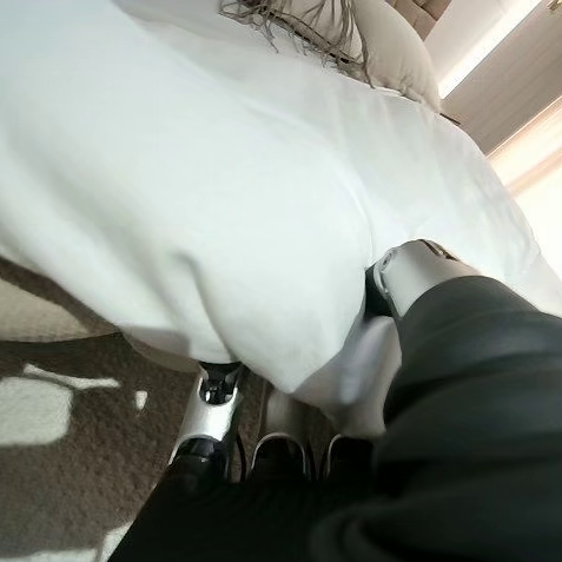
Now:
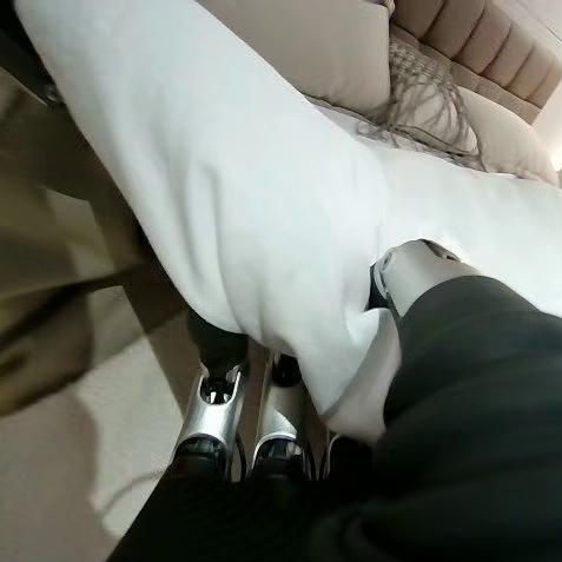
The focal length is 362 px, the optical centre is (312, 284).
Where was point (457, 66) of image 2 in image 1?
out of view
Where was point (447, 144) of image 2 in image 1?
[329, 44]
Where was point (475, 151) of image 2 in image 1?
[360, 58]
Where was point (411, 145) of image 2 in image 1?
[289, 39]
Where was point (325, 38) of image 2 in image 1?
out of view
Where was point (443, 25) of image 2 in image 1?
out of view
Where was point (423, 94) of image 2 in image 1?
out of view
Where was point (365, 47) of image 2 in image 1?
out of view
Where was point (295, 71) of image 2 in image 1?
out of view
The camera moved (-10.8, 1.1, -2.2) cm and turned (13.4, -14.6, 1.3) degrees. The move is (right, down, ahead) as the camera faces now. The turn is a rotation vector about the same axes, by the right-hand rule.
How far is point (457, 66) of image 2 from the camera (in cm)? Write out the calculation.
Match in image 1: out of view, so can't triangulate
Estimated depth ≈ 146.6 cm
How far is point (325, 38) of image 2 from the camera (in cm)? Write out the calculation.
Match in image 1: out of view, so can't triangulate
Estimated depth ≈ 92.5 cm
